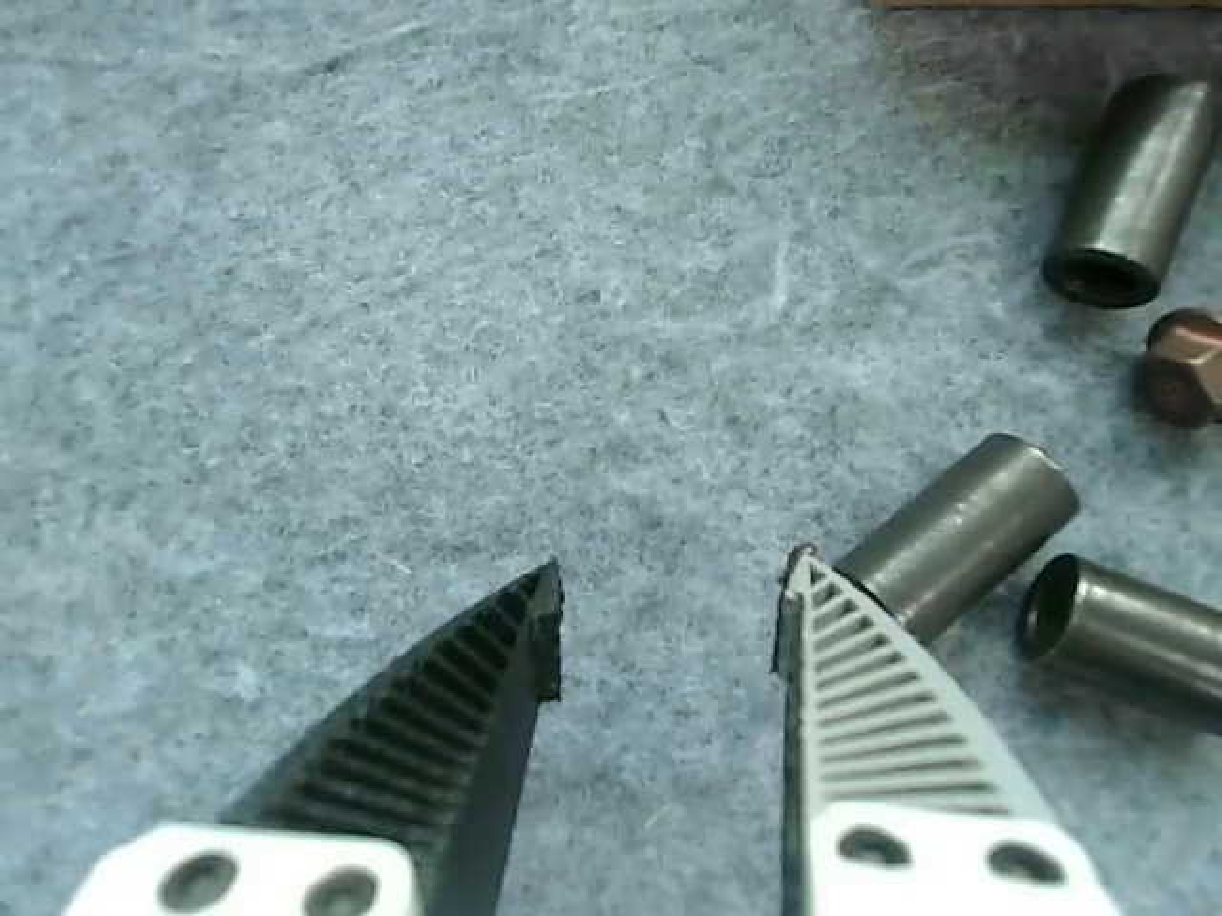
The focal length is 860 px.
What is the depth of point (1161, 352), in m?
0.134
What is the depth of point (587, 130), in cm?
16.0
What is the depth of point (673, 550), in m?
0.144
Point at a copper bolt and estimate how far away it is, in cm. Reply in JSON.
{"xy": [1180, 363], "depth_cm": 13.1}
